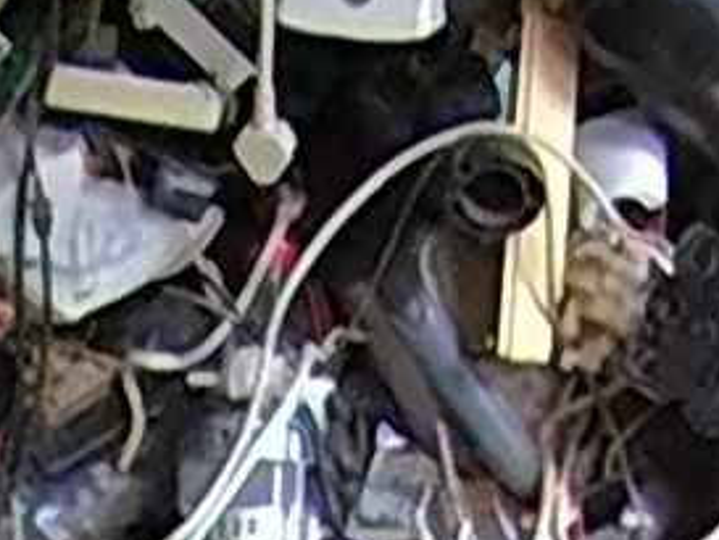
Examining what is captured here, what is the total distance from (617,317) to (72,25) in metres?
0.35

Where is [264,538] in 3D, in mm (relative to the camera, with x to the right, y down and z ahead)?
(-53, 151, 1011)

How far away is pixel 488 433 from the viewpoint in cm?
111.6

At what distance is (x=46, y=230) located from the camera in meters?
0.98

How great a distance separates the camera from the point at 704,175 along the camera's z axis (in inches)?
40.91

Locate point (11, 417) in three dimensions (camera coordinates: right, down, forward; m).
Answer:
(-0.205, 0.087, 1.054)

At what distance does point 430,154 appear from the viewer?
1.02 meters

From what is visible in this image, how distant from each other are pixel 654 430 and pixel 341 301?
0.709 feet

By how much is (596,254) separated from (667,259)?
43 millimetres

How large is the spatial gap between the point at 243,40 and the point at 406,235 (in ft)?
0.61

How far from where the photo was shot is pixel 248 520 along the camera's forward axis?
39.79 inches

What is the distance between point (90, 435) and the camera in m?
1.09

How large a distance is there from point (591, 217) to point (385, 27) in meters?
0.17

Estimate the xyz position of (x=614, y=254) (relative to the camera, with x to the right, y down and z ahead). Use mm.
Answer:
(148, -9, 1047)

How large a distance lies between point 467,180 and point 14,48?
26.2 cm

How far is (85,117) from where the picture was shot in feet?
3.24

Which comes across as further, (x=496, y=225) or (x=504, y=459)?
(x=504, y=459)

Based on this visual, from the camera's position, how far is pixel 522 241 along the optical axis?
1.04 metres

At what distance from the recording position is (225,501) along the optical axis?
1.02 metres

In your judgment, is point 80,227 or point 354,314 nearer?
point 80,227
